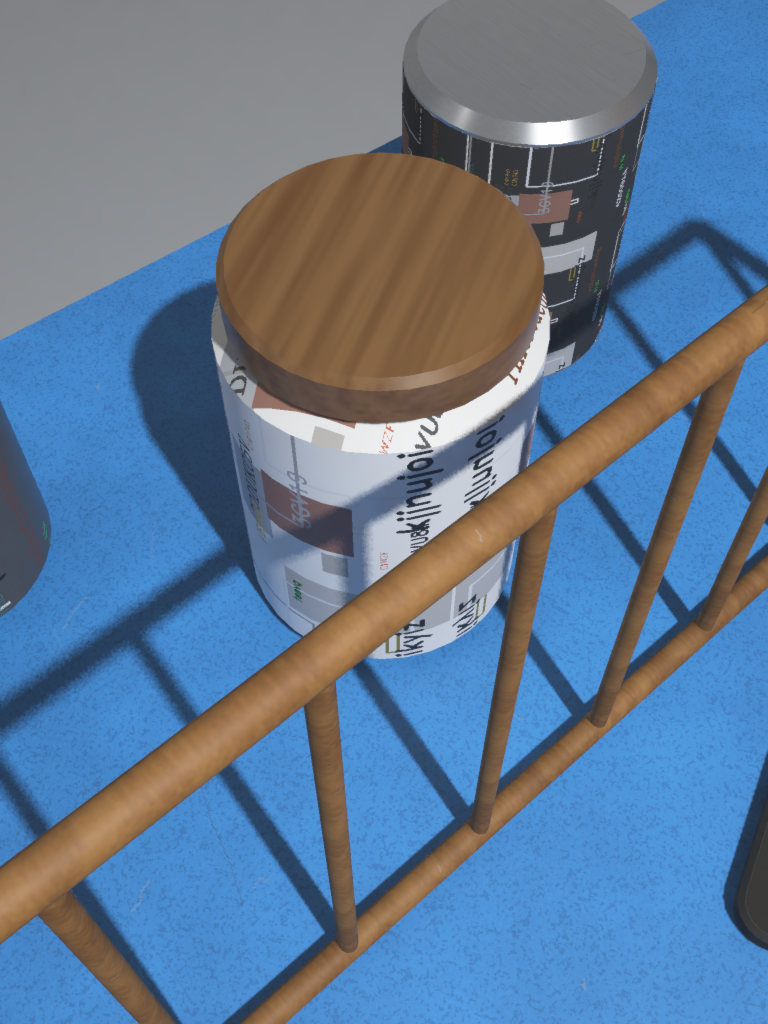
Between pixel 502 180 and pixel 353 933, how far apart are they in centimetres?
20.7

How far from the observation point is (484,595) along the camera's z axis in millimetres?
344

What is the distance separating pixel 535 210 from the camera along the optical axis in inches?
13.56

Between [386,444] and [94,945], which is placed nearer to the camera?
[94,945]

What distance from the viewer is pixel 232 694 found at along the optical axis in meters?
0.16

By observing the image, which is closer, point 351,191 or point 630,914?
point 351,191

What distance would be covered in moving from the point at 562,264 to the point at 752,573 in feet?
0.36

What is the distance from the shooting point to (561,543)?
14.90 inches

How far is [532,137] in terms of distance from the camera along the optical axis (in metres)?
0.32

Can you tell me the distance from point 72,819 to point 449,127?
239mm

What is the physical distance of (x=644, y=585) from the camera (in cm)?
26.8

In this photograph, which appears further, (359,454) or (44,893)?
(359,454)

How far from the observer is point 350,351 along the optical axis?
0.834 feet

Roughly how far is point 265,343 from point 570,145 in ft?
0.40

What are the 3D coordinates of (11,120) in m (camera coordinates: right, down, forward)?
(-0.476, -0.500, 1.512)

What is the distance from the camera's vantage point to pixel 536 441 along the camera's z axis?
40.1 centimetres

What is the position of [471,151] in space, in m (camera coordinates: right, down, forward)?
(0.025, -0.101, 0.332)
